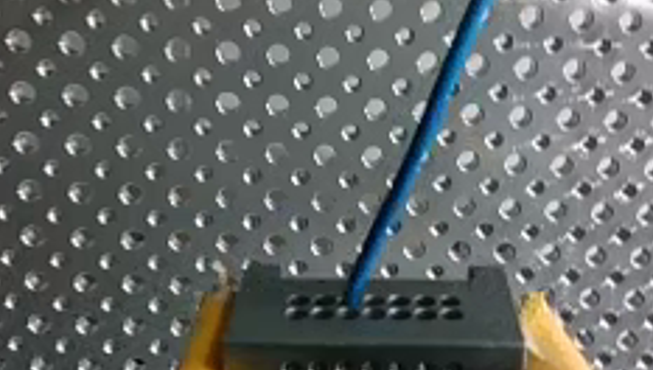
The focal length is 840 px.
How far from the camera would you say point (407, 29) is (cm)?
Along the camera's viewing axis, point (407, 29) is 33.9 cm out.

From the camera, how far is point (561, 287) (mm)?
The depth of point (561, 287) is 370 mm.

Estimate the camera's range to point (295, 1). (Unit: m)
The distance between the lens and point (295, 1) is 0.332 m.

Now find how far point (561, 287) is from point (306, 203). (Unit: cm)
The real-world distance between point (306, 203) and point (561, 287) is approximately 12.0 cm.

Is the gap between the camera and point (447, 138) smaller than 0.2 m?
Nope.

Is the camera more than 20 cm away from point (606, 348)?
Yep.

